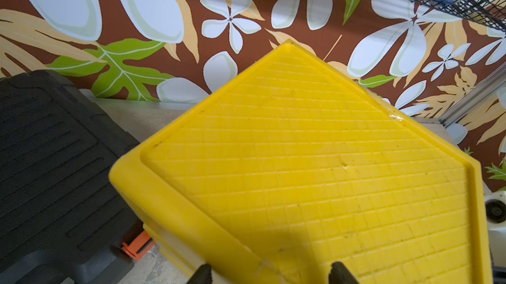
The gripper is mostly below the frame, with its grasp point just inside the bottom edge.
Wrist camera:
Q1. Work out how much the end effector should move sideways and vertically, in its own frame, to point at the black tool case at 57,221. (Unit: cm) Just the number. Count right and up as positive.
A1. (-20.9, -5.5)

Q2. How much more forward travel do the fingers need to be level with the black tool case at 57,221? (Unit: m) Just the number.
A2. 0.091

